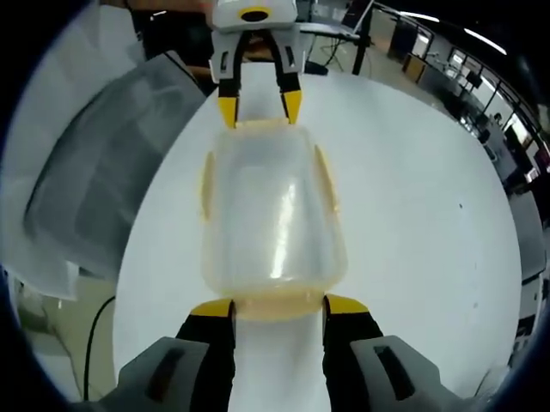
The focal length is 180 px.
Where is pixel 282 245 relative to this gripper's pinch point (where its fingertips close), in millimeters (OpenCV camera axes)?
(-7, -20, 53)

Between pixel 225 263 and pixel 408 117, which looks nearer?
pixel 225 263

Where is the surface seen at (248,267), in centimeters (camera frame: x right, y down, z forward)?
(-2.8, 5.6, 17.0)

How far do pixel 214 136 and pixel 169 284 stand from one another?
0.796 ft

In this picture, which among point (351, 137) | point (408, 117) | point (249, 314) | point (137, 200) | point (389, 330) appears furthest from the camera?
point (408, 117)

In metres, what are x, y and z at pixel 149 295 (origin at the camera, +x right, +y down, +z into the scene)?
(-0.161, 0.106, 0.166)

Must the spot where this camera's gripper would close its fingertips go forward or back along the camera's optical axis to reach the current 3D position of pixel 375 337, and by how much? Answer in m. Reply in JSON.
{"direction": "back", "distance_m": 0.074}

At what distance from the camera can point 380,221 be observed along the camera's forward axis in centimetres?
21.9

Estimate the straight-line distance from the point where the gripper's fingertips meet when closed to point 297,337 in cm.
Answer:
8.5

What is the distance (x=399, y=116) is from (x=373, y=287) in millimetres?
440

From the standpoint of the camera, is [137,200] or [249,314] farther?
[137,200]

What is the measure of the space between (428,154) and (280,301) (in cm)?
43.7

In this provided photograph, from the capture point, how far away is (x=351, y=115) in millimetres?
328

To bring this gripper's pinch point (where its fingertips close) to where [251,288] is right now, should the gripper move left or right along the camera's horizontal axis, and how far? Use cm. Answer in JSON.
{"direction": "left", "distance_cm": 3.6}

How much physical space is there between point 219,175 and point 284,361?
0.240m

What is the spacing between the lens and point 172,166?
0.255 meters

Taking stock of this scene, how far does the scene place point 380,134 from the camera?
0.306 meters

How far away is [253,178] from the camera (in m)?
0.221

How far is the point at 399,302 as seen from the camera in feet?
0.556

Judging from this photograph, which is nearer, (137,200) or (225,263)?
(225,263)

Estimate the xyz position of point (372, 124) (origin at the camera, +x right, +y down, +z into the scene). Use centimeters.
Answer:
(20.3, -18.6, 32.0)

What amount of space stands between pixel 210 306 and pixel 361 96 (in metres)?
0.533

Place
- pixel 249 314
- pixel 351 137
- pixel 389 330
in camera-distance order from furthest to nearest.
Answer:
1. pixel 351 137
2. pixel 389 330
3. pixel 249 314

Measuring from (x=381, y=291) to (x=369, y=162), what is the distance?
0.199 meters

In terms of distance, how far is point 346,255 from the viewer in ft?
0.647

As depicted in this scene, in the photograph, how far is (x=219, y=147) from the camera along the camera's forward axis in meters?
0.264

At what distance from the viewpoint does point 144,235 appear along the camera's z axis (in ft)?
0.662
